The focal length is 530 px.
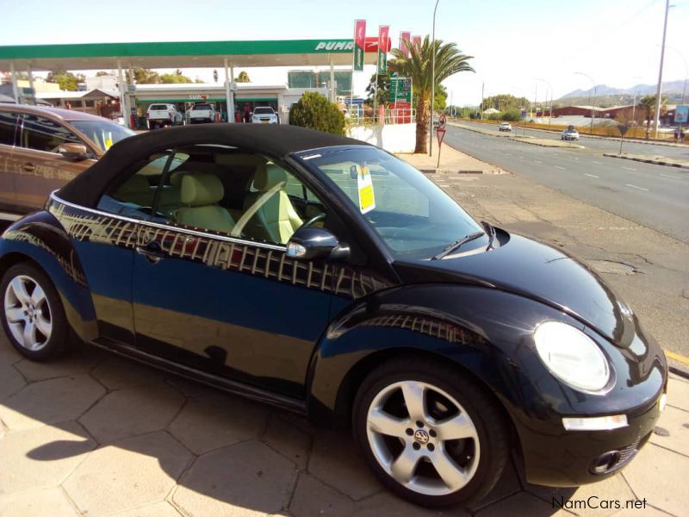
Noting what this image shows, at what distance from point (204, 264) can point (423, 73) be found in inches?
1179

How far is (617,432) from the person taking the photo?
1983mm

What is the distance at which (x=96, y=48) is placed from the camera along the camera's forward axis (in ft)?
111

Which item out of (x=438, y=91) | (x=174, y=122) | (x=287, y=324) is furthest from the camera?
(x=438, y=91)

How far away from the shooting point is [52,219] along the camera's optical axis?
10.8ft

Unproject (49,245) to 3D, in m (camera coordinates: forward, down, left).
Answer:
(3.20, -0.08, 1.79)

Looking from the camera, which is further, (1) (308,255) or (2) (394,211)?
(2) (394,211)

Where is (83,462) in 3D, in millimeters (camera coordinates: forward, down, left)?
(2535, 978, 1251)

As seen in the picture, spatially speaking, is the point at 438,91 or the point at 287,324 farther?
the point at 438,91

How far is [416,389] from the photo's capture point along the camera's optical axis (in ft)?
7.05

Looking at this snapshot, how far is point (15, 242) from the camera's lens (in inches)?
131

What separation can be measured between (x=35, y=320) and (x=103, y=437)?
1095mm

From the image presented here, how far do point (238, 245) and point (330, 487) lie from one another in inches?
47.7

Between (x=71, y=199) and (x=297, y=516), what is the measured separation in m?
2.32

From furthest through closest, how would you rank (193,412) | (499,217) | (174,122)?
(174,122)
(499,217)
(193,412)

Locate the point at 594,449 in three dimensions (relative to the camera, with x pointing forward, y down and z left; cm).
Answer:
(197, 71, -93)

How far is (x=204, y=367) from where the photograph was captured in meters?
2.77

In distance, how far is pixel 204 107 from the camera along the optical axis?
37688 millimetres

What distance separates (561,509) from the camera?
2291mm

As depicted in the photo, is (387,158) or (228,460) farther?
(387,158)

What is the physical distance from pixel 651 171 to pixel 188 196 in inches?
977

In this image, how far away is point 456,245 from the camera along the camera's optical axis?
2.76m

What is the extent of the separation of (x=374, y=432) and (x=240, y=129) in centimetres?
169
